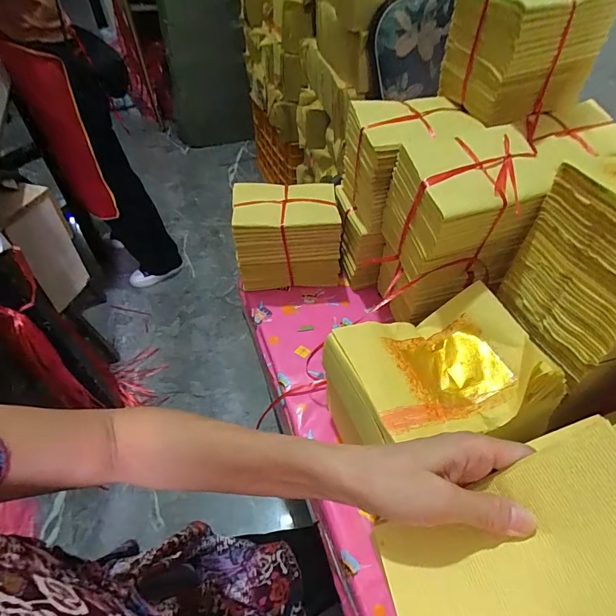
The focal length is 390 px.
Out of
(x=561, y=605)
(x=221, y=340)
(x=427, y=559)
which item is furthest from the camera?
(x=221, y=340)

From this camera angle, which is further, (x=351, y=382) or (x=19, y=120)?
(x=19, y=120)

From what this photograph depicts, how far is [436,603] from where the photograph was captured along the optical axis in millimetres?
208

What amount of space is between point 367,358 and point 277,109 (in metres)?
1.783

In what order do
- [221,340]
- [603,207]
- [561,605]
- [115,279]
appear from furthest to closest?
1. [115,279]
2. [221,340]
3. [603,207]
4. [561,605]

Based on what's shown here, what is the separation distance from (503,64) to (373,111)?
0.160 m

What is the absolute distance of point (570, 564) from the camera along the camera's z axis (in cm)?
19.1

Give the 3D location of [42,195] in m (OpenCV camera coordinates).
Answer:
(-0.701, -0.290, 1.152)

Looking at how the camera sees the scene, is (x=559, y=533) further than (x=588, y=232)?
No

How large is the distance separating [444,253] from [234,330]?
1241 millimetres

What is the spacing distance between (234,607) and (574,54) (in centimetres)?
82.1

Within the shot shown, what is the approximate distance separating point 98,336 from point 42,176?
713 millimetres

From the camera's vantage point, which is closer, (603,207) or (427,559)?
(427,559)

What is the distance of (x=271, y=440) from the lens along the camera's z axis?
283 millimetres

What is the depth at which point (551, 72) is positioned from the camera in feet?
1.620

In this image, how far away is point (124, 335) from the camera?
1.583 m

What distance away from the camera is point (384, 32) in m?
1.101

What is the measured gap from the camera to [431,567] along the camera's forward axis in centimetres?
22.0

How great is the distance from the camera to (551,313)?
0.431 meters

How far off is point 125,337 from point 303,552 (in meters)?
1.226

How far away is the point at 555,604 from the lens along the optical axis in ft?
0.609

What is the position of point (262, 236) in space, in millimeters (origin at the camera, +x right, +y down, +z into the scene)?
(-65, -103, 605)

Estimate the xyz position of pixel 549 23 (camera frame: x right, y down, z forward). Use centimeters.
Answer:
(26.7, -31.1, 43.8)
